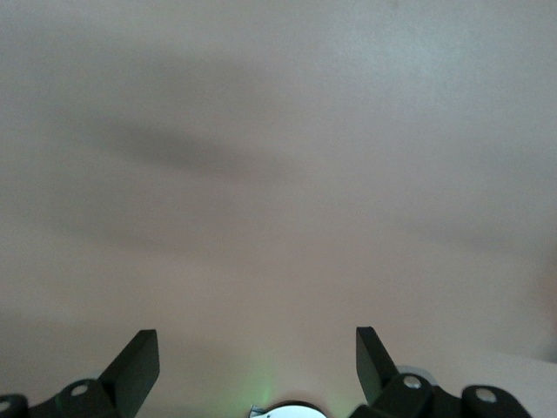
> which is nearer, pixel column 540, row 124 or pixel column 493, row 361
It's pixel column 540, row 124.
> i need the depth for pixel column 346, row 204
Looks like 470 mm.
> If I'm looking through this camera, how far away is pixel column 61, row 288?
538 mm, roughly.
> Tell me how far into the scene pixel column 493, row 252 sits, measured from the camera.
I'd estimate 499 mm.
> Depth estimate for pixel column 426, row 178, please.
It's about 453 mm away.
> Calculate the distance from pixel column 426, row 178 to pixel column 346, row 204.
Best guess: 111 mm.
